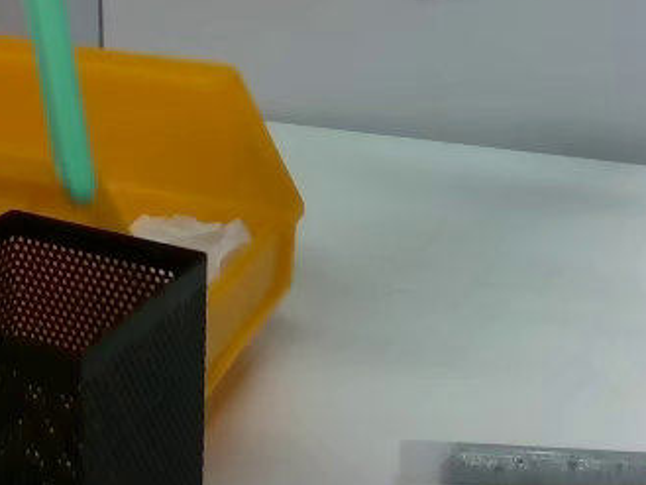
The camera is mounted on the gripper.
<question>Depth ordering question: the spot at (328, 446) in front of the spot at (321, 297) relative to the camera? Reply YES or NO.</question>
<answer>YES.</answer>
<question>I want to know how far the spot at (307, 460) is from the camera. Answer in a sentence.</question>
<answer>The estimated depth of the spot at (307, 460) from the camera is 17.9 inches.</answer>
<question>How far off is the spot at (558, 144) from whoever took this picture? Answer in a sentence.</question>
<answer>The estimated depth of the spot at (558, 144) from the camera is 32.6 inches.</answer>
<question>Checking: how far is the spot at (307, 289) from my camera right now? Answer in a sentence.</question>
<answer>The depth at the spot at (307, 289) is 23.2 inches.</answer>
